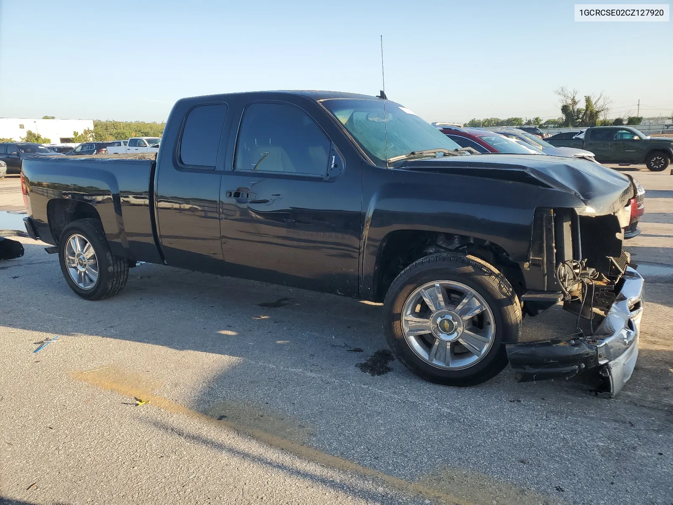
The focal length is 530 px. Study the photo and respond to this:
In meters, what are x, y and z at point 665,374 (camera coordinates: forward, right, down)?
(3.66, 2.26, 0.84)

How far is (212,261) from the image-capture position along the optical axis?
15.4 ft

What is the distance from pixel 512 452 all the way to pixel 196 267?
313cm

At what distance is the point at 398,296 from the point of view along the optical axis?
3.65 metres

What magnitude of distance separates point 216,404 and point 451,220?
193cm

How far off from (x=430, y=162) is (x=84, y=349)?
10.3 feet

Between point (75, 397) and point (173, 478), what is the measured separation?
4.28 ft

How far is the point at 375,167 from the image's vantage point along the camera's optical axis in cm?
382

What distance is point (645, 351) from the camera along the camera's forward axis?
13.4ft

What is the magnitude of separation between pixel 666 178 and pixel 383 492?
18975mm

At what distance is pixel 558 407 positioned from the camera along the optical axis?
10.8ft

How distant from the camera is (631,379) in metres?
3.62

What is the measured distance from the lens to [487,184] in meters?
3.40

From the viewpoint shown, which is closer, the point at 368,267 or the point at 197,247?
the point at 368,267

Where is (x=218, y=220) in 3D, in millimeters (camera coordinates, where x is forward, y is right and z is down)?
(4480, -987, -267)

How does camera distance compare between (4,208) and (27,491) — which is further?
(4,208)

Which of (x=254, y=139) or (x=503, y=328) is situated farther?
(x=254, y=139)

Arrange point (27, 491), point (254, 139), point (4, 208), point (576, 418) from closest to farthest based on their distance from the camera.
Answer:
point (27, 491)
point (576, 418)
point (254, 139)
point (4, 208)

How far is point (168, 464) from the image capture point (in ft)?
9.20

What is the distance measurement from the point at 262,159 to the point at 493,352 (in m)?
2.31

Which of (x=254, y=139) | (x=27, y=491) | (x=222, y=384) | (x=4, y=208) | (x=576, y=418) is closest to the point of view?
(x=27, y=491)

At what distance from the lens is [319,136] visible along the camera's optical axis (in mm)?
4098

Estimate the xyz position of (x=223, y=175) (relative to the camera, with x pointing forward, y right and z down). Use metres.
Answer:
(4.46, -0.95, -0.65)
